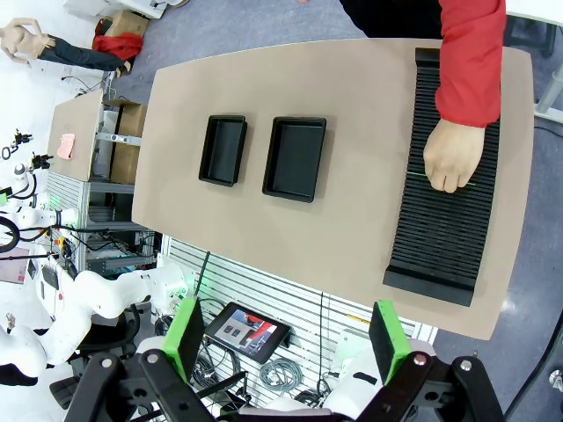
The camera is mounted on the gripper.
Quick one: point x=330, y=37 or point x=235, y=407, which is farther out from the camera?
Point x=330, y=37.
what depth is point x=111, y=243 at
243 cm.
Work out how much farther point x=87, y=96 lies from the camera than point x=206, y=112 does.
86 cm.
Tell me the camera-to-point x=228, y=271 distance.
103 cm.
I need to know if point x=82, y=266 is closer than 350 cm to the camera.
Yes.
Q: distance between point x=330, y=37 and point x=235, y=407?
189 cm.
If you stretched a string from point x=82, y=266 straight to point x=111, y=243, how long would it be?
62 cm.
